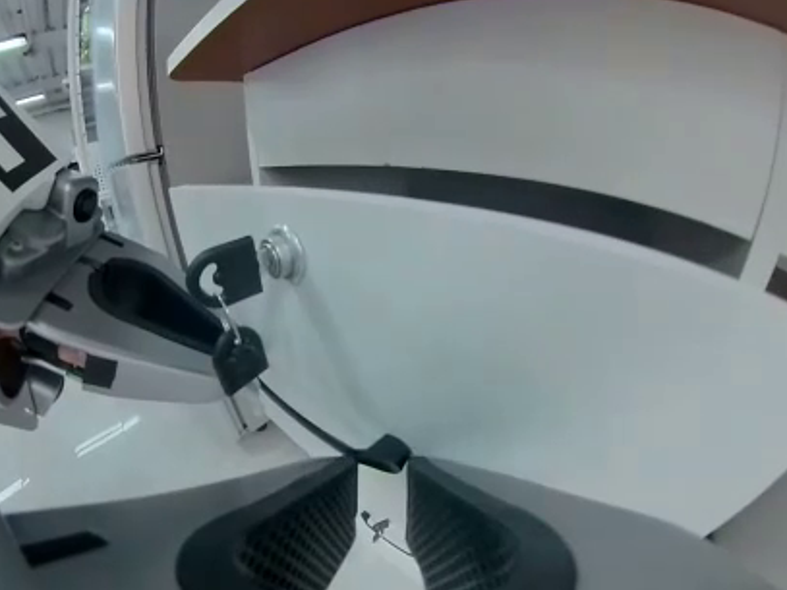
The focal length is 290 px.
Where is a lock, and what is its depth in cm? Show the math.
Location: (281, 254)
Edges: (264, 238), (303, 277)
Apparent size = sqrt((303 - 264)**2 + (277 - 238)**2) = 55 px
Actual size ~ 2.3 cm
Depth = focal length * actual size / apparent size = 290 * 2.3 / 55 = 12.1 cm
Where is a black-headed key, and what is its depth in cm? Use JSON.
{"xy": [227, 275], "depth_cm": 11.5}
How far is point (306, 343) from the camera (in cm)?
12.5
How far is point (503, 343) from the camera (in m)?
0.074
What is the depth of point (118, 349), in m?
0.099
